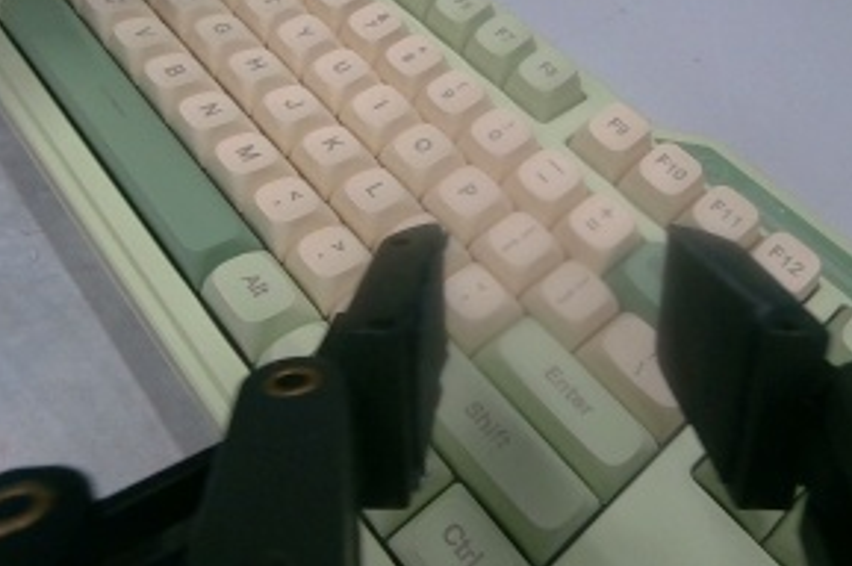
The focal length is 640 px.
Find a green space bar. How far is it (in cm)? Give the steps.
Pixel: (193, 222)
Endpoints: (94, 150), (148, 110)
Size in pixels = √((148 - 94)² + (150 - 110)²) = 67 px
Physical size ≈ 1.7 cm
Depth = focal length × physical size / size in pixels = 640 × 1.7 / 67 = 16.2 cm
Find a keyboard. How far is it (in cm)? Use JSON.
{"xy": [275, 95], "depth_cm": 17.4}
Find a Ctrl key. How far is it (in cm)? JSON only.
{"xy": [458, 555], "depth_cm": 11.5}
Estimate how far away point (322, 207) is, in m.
0.16
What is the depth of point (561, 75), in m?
0.19
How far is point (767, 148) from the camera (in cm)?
24.5
